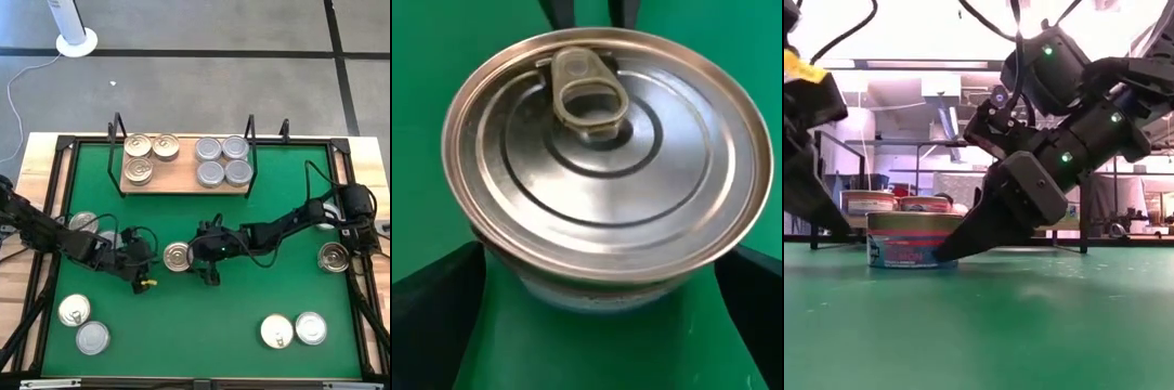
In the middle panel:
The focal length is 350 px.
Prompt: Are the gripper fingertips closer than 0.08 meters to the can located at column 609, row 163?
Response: yes

